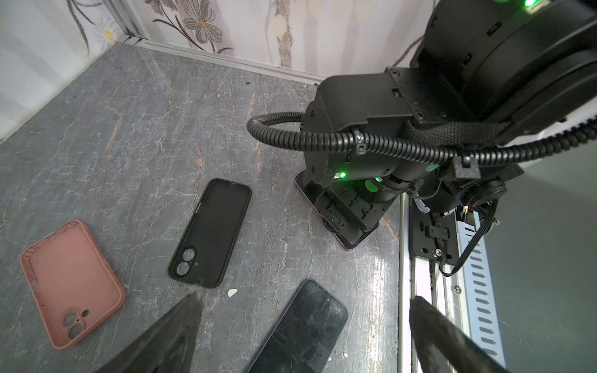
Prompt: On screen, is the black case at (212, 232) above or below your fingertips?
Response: above

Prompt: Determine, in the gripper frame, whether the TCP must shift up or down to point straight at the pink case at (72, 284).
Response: down

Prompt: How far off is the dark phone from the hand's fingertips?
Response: around 21.0 cm

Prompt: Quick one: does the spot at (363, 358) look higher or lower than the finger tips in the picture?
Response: lower

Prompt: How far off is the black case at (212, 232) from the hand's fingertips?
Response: around 26.3 cm

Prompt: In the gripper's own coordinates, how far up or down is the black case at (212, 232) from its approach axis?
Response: down: 11.5 cm

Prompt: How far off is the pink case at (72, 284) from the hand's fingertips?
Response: around 36.1 cm

